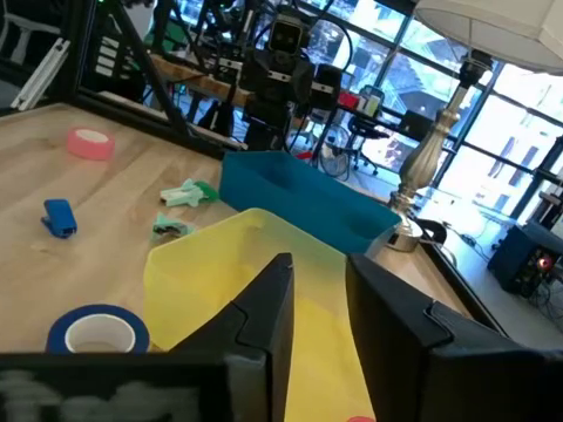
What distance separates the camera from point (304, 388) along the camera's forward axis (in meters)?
0.31

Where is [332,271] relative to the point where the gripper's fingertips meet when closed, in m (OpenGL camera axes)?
(0.042, -0.047, -0.302)

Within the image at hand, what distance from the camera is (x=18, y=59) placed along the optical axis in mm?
729

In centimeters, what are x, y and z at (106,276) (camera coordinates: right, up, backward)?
(-15.5, -5.8, -34.2)

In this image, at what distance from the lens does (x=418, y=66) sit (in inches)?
163.24

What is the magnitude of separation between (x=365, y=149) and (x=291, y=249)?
4.16 meters

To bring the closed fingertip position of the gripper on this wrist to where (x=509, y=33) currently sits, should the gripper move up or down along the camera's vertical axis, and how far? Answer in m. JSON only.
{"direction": "up", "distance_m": 0.248}

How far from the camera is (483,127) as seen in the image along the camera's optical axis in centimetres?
423.5

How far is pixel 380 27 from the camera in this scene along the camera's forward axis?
160.61 inches

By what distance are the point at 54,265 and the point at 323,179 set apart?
455mm

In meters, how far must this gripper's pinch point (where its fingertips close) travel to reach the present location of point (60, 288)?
0.28

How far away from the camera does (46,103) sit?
0.67m

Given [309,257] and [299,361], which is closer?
[299,361]

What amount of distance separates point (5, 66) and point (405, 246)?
0.79m

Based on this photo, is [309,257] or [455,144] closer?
[309,257]

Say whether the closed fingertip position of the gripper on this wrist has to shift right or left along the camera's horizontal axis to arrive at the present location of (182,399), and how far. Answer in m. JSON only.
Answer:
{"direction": "left", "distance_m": 0.023}

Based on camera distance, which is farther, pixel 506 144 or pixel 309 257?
pixel 506 144

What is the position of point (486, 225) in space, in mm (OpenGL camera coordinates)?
(2218, -159, -4062)

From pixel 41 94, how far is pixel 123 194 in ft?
1.00

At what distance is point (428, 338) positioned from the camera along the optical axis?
64mm

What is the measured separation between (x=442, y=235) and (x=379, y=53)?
388.5cm

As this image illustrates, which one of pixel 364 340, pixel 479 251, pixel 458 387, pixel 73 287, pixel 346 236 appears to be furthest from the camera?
pixel 479 251

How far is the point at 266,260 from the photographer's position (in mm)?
436

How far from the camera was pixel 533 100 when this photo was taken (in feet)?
13.23

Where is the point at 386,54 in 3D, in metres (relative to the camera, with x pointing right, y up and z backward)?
(1.155, 1.721, -4.145)

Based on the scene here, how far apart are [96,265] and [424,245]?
1.908ft

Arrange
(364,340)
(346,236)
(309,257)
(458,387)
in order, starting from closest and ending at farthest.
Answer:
(458,387) → (364,340) → (309,257) → (346,236)
